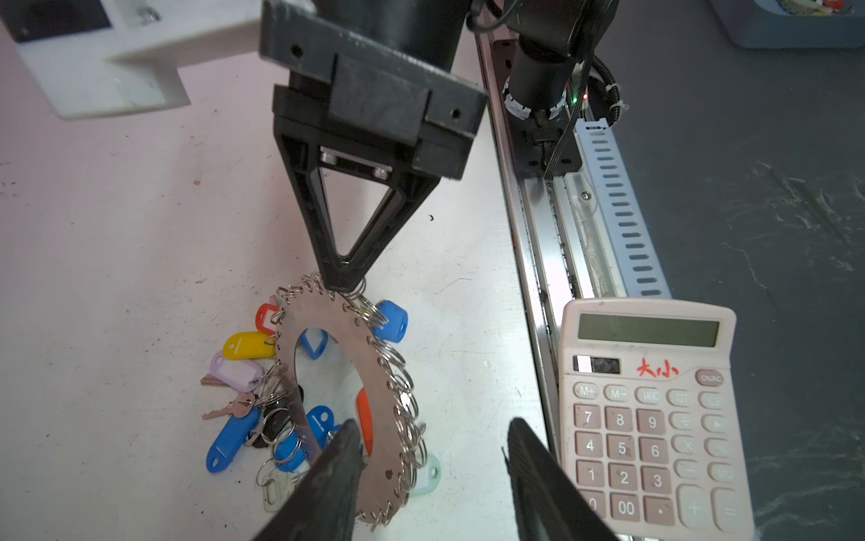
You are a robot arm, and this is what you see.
Going 27 mm along the direction the fingers point: short of the calculator near [653, 457] still? Answer yes or no.

yes

gripper to the calculator near [653, 457]: go left or go right?

right

Using the camera on the wrist, should the hand be nudged up or down to point right at the calculator near [653, 457]?

down

